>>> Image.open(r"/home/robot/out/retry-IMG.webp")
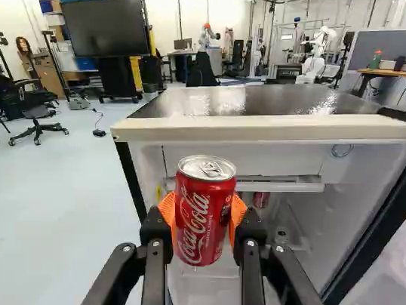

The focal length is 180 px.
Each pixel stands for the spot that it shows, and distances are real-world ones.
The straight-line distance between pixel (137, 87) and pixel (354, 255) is 5.36 meters.
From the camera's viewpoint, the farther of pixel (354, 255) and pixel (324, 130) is pixel (354, 255).
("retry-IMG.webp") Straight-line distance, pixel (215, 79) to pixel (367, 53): 3.78 meters.
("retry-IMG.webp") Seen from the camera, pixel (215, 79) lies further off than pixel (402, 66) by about 3.51 meters.
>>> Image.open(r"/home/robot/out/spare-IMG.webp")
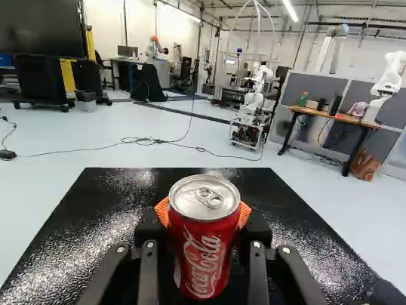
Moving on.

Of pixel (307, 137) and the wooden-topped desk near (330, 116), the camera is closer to the wooden-topped desk near (330, 116).
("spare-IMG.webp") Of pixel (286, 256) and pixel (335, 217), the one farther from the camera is pixel (335, 217).
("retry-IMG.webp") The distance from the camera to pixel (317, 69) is 2.44 meters.
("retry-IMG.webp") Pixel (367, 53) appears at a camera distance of 2.55 meters.
